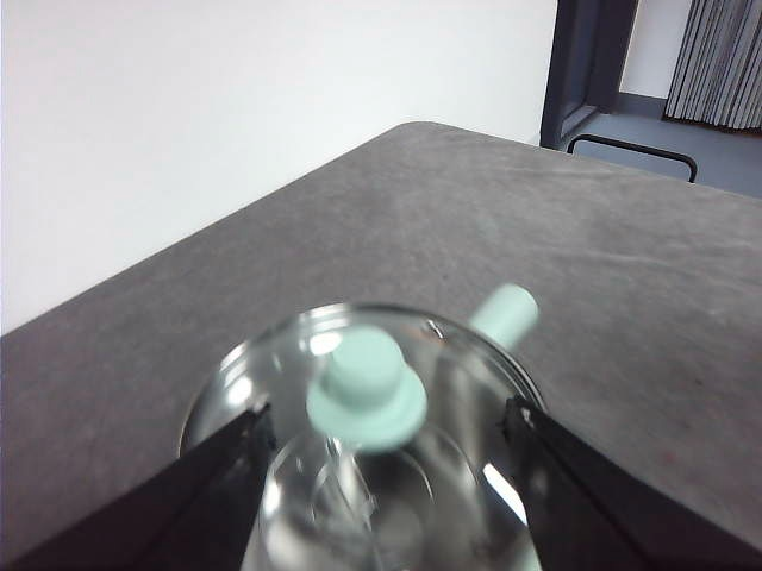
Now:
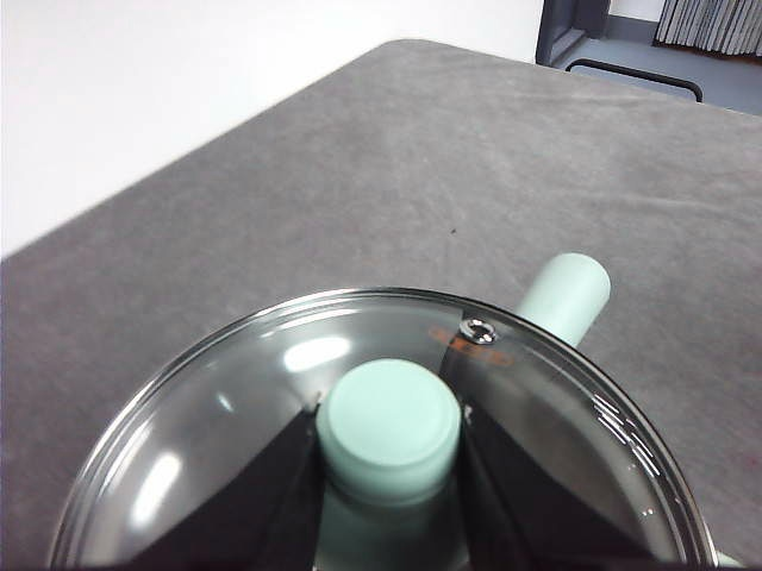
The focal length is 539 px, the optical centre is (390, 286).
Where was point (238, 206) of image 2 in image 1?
[272, 254]
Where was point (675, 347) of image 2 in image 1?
[616, 371]
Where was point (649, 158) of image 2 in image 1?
[614, 223]
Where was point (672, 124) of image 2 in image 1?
[638, 194]
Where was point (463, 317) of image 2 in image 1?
[424, 321]
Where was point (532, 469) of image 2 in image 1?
on the gripper
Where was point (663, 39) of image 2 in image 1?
[672, 115]
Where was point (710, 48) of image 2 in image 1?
[717, 122]
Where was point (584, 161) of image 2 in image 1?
[558, 223]
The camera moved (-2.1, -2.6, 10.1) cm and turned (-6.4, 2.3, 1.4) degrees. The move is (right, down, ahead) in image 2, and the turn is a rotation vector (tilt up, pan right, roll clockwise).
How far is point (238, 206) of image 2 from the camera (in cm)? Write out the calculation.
Same point in image 1: (272, 254)
Lens distortion: small
Without the rotation = (272, 254) rotated by (6.4, -2.3, -1.4) degrees = (246, 196)
Parallax in y = 196 - 206 = -10 px
Pixels from centre = 196 - 286 = -90 px
Depth = (focal length · move down - pixels from centre · move ahead) / parallax = (539 · (-2.6) - (-90) · 10.1) / (-10) = (-1401.4 - (-909)) / (-10) = -492.4 / (-10) = 49.2 cm
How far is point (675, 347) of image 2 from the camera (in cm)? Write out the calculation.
Same point in image 1: (616, 371)
Lens distortion: small
Without the rotation = (616, 371) rotated by (6.4, -2.3, -1.4) degrees = (590, 304)
Parallax in x = 590 - 675 = -85 px
Pixels from centre = 590 - 390 = 200 px
Depth = (focal length · move right - pixels from centre · move ahead) / parallax = (539 · (-2.1) - 200 · 10.1) / (-85) = (-1131.9 - 2020) / (-85) = -3151.9 / (-85) = 37.1 cm
